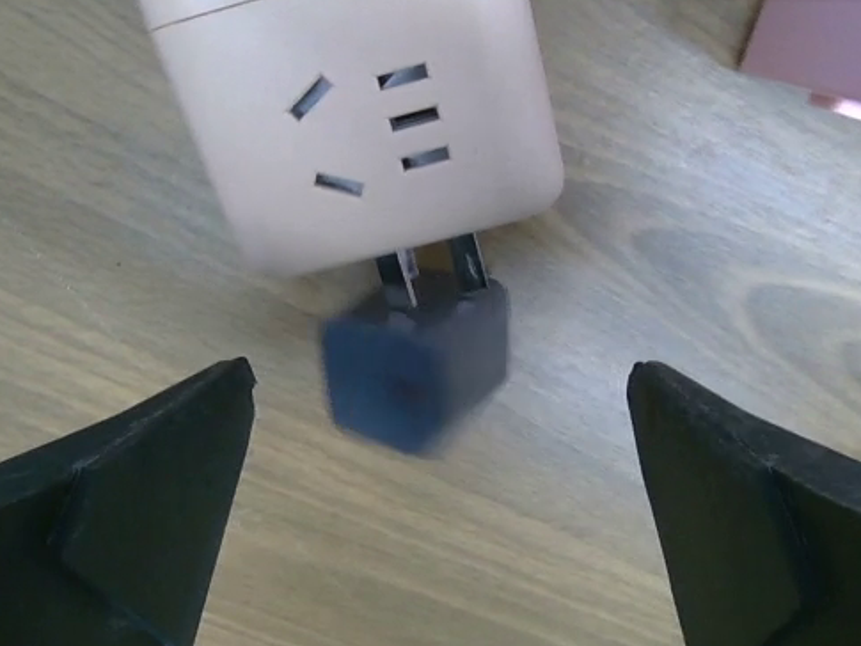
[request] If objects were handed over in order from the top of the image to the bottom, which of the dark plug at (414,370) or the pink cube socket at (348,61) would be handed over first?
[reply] The pink cube socket
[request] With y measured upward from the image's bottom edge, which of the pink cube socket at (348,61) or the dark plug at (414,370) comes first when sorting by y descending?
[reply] The pink cube socket
